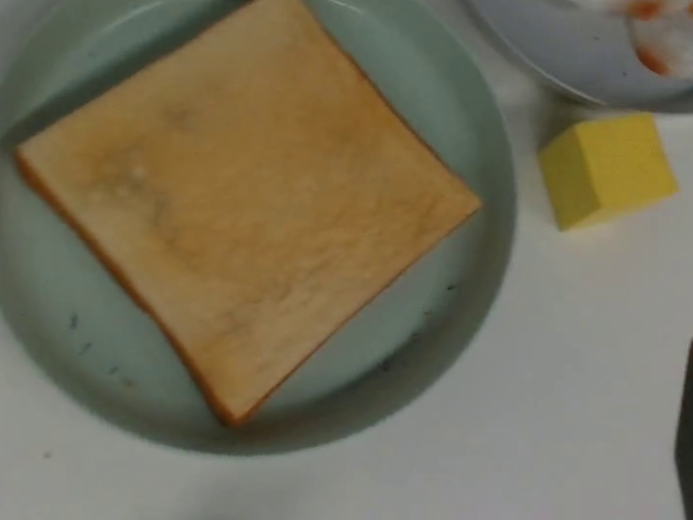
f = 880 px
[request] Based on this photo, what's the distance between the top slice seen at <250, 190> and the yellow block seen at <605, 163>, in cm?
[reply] Close to 13.0cm.
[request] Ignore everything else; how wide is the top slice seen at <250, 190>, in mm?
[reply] About 113mm.
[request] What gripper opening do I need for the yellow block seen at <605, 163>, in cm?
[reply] I'd say 4.6cm.
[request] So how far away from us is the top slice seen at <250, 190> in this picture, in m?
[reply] Roughly 0.303m.
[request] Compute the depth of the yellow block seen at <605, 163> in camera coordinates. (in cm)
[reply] Close to 32.6cm.
